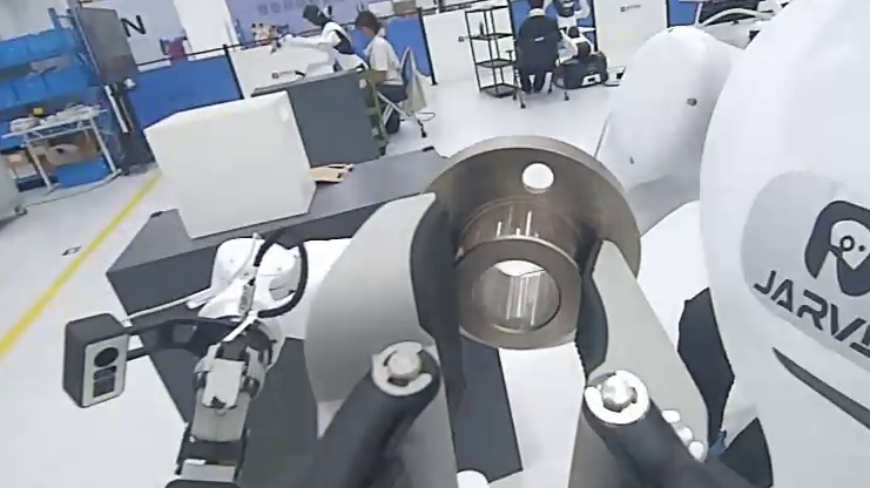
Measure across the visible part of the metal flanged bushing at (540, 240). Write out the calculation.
Real size ~ 5.2 cm
Endpoints: (518, 137), (563, 342)
Size in the image = sqrt((563 - 518)**2 + (342 - 137)**2) = 210 px
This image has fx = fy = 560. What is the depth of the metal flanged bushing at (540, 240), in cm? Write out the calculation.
Distance from the camera = focal length * real size / size in the image = 560 * 5.2 / 210 = 13.9 cm
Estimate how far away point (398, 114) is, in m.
4.760
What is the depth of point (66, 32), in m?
5.335
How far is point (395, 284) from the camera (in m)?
0.099
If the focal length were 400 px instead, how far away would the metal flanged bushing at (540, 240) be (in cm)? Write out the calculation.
Distance from the camera = focal length * real size / size in the image = 400 * 5.2 / 210 = 9.9 cm
